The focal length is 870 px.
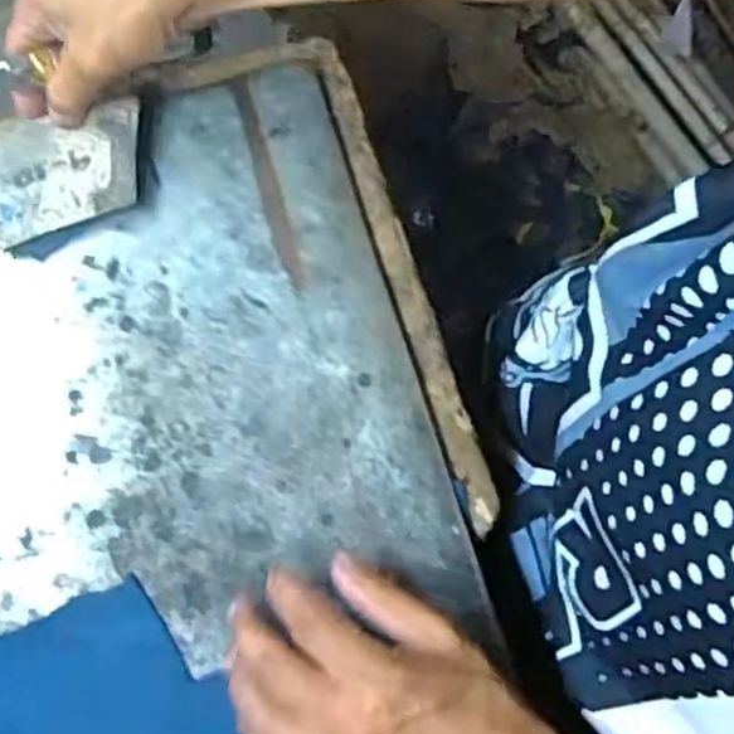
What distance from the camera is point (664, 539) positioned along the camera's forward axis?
0.338 m

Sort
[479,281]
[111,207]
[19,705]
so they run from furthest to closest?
[479,281]
[111,207]
[19,705]

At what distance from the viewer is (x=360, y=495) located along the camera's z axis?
475 millimetres

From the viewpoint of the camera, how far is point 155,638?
45.5cm

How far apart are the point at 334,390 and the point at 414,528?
0.085 m

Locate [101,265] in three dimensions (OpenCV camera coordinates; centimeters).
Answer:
(-15.4, -6.0, 49.9)

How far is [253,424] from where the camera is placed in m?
0.482

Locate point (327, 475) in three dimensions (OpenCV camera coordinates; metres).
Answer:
(-0.021, 0.057, 0.477)

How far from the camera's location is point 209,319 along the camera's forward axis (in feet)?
1.618

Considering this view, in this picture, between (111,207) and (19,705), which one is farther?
(111,207)

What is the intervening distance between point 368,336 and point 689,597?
22.2 cm

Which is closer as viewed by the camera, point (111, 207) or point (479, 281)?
point (111, 207)

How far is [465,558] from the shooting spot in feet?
1.524

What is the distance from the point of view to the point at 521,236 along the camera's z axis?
1572 mm

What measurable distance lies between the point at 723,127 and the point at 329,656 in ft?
4.752

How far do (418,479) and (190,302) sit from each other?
0.161m

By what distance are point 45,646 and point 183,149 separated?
282 millimetres

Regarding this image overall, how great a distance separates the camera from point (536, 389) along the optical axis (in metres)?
0.527

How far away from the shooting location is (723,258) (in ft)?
0.966

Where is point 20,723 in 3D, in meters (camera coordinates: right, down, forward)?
(-0.169, 0.171, 0.439)

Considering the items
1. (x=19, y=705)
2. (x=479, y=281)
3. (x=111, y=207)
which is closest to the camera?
(x=19, y=705)

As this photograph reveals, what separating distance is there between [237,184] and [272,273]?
2.36 inches
